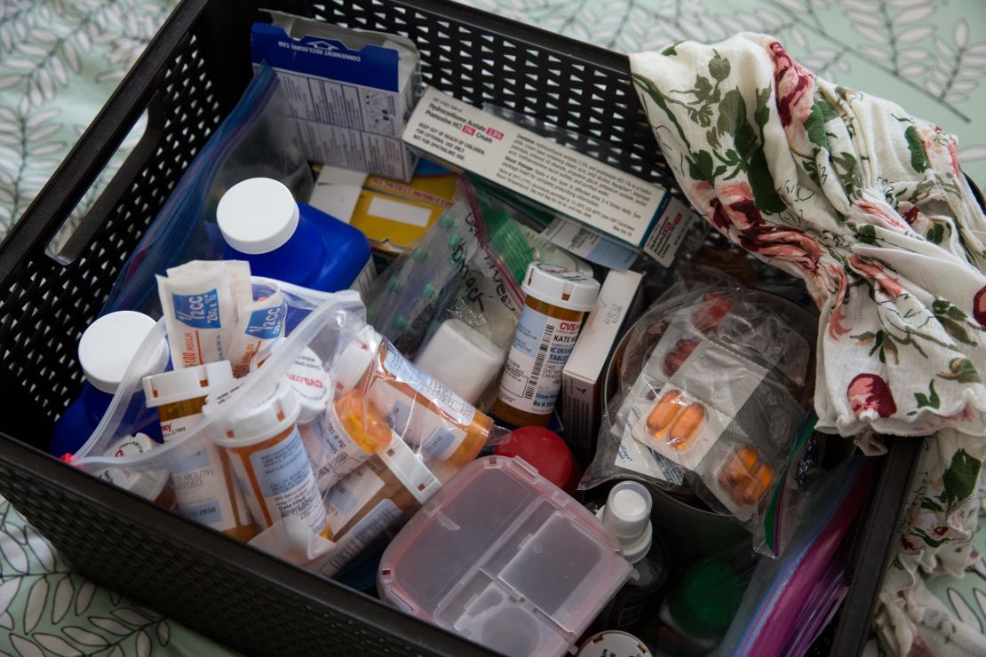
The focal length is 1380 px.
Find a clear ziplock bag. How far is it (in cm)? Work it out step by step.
Pixel: (306, 439)
Edge pixels: (73, 462), (504, 432)
Size in the image = √((504 - 73)² + (462 - 432)²) = 432 px
Real size ≈ 22.0 cm
Depth = focal length × real size / size in the image = 1380 × 22.0 / 432 = 70.3 cm
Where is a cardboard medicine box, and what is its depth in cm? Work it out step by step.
Pixel: (343, 91)
Edge pixels: (270, 11), (414, 163)
Size in the image = √((414 - 270)² + (163 - 11)²) = 209 px
Real size ≈ 12.8 cm
Depth = focal length × real size / size in the image = 1380 × 12.8 / 209 = 84.5 cm
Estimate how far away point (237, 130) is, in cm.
83.9
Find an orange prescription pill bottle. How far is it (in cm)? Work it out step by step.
Pixel: (206, 465)
Edge pixels: (177, 370), (224, 532)
Size in the image = √((224 - 177)² + (532 - 370)²) = 169 px
Real size ≈ 8.2 cm
Depth = focal length × real size / size in the image = 1380 × 8.2 / 169 = 67.0 cm
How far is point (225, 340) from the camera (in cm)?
69.1
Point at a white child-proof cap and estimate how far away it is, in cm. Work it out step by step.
Pixel: (186, 383)
Edge pixels: (144, 395), (232, 370)
Size in the image = √((232 - 144)² + (395 - 370)²) = 91 px
Real size ≈ 4.4 cm
Depth = focal length × real size / size in the image = 1380 × 4.4 / 91 = 66.7 cm
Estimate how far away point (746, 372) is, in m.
0.744
